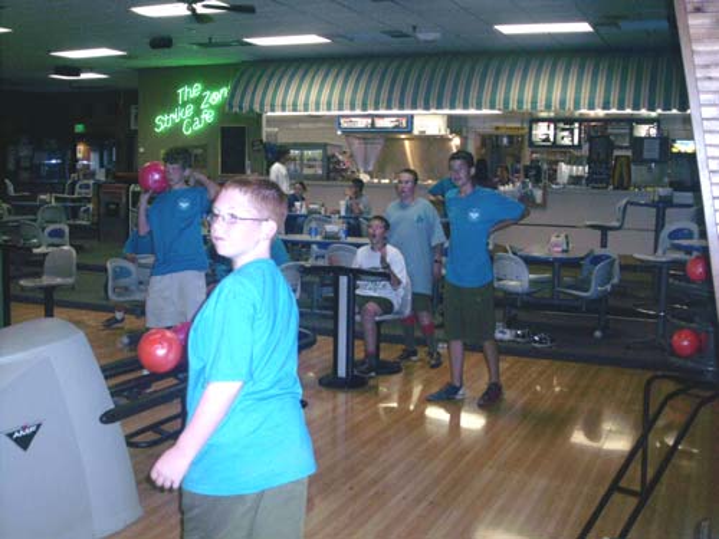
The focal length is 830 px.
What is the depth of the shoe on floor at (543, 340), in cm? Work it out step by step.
Edge pixels: (530, 340), (552, 340)
Physical span ≈ 19.0 cm
Span in pixels = 552 - 530 = 22 px
Distance = focal length · physical span / span in pixels = 830 · 19.0 / 22 = 716.8 cm
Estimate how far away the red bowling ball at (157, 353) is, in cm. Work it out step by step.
Edge pixels: (136, 351), (183, 351)
Physical span ≈ 13.3 cm
Span in pixels = 183 - 136 = 47 px
Distance = focal length · physical span / span in pixels = 830 · 13.3 / 47 = 234.9 cm
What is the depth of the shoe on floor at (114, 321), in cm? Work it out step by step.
Edge pixels: (102, 327), (124, 316)
Physical span ≈ 23.7 cm
Span in pixels = √((124 - 102)² + (327 - 316)²) = 25 px
Distance = focal length · physical span / span in pixels = 830 · 23.7 / 25 = 786.8 cm
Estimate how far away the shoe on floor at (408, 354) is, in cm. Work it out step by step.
Edge pixels: (397, 356), (417, 356)
Physical span ≈ 16.5 cm
Span in pixels = 417 - 397 = 20 px
Distance = focal length · physical span / span in pixels = 830 · 16.5 / 20 = 684.8 cm
